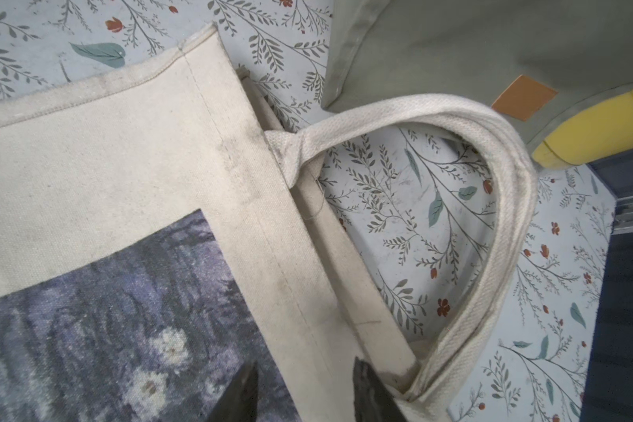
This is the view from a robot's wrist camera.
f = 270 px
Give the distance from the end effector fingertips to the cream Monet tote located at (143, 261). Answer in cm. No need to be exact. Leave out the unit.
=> 11
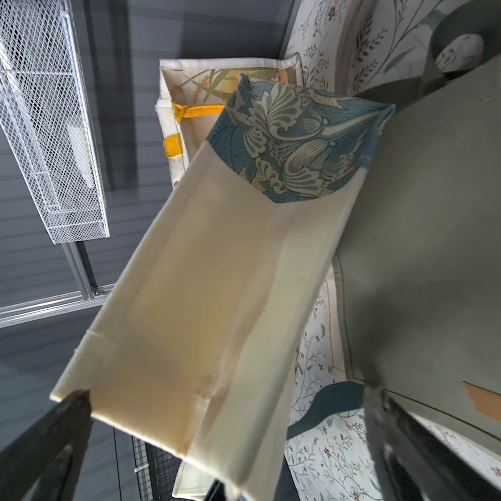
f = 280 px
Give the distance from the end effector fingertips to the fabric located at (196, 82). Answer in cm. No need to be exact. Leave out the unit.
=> 44
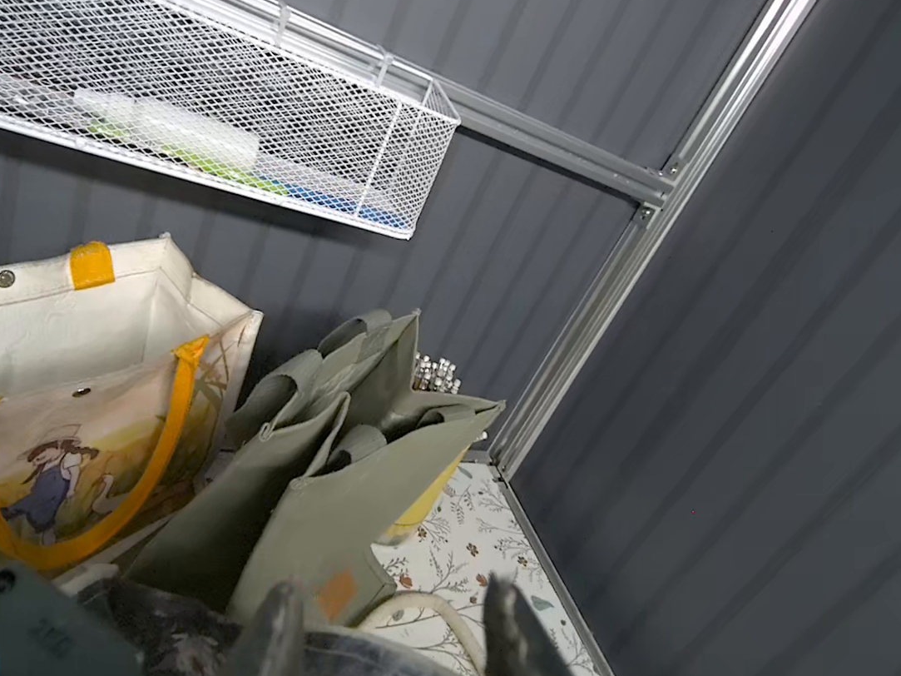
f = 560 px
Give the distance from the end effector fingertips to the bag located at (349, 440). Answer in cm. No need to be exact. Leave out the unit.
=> 30
